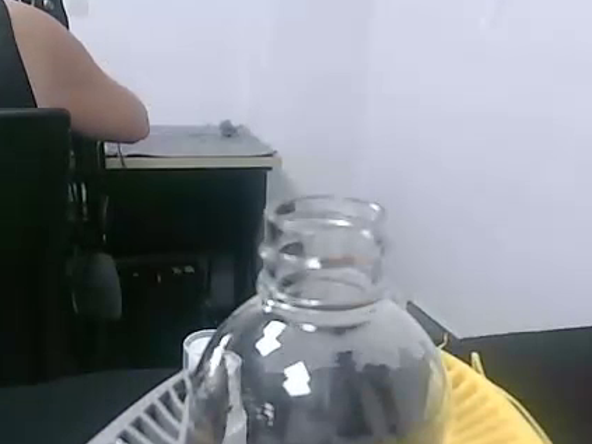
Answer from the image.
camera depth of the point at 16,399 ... 16.2 inches
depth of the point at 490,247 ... 42.5 inches
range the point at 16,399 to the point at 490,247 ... 33.2 inches
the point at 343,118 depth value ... 64.0 inches
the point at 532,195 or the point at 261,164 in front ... the point at 532,195
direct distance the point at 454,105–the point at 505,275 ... 13.2 inches
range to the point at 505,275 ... 41.0 inches
